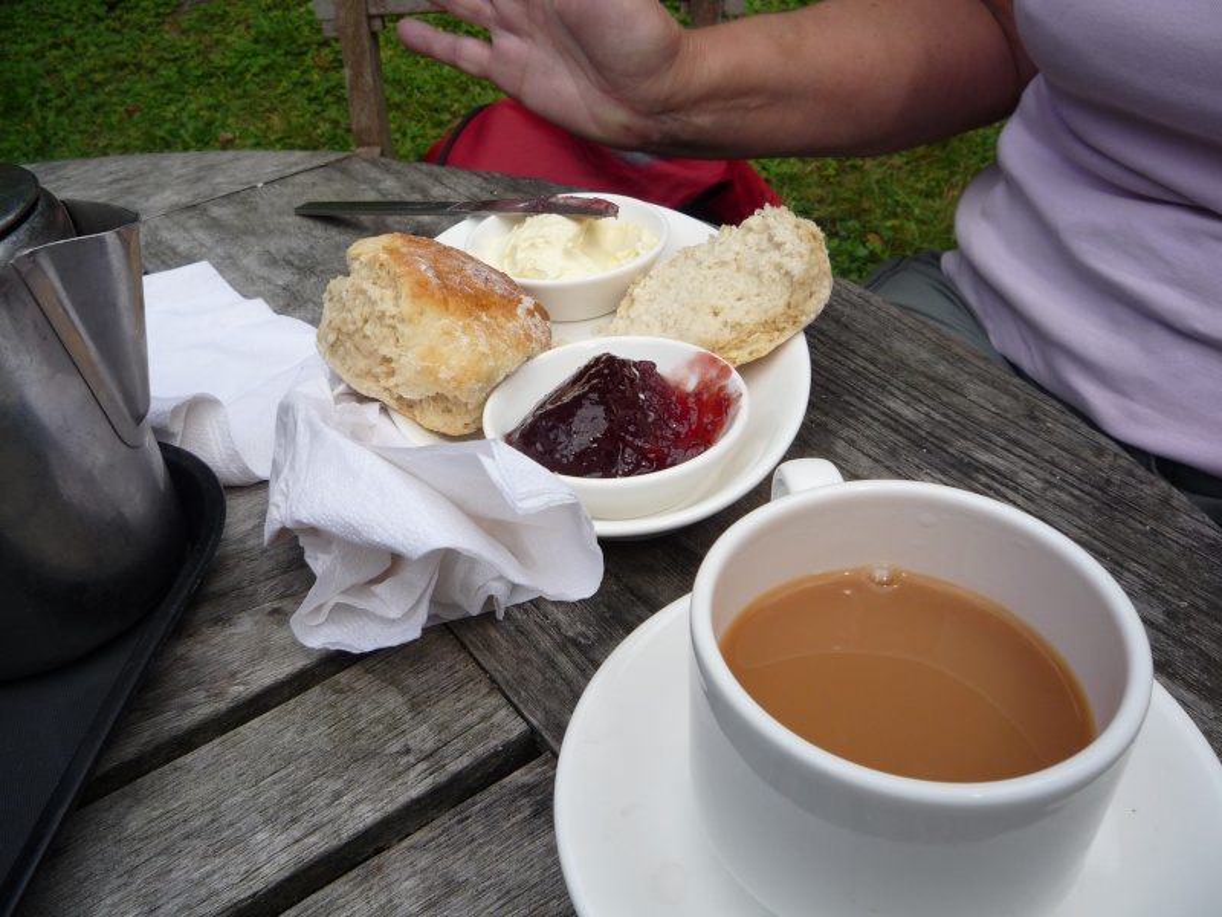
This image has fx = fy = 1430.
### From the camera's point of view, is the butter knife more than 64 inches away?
no

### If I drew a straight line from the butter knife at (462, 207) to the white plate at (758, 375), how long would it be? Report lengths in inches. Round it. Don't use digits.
eight inches

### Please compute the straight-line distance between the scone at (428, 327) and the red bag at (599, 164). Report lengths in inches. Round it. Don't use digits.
fifteen inches

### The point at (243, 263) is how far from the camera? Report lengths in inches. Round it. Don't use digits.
thirty inches

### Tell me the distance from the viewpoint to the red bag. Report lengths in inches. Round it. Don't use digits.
thirty-eight inches

